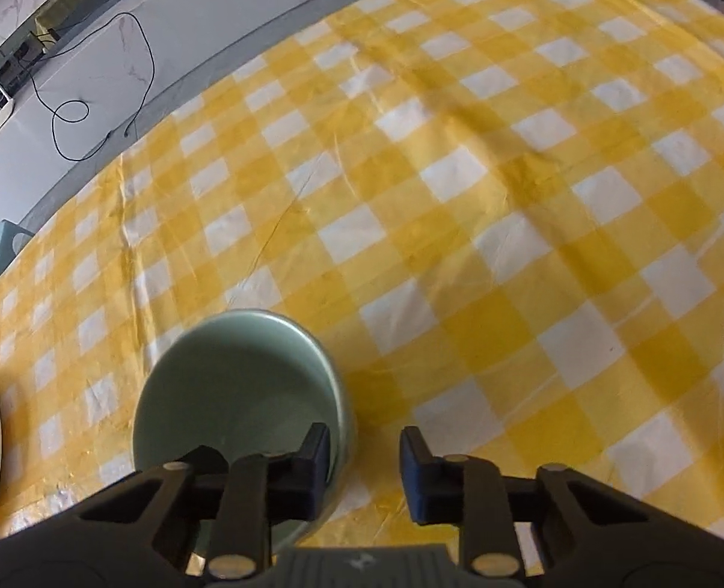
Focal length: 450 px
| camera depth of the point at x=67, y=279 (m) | 0.313 |
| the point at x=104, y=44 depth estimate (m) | 0.995 |
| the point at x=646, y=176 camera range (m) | 0.200 |
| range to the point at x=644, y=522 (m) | 0.057 |
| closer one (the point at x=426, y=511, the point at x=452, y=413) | point at x=426, y=511 |
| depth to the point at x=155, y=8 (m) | 0.995 |
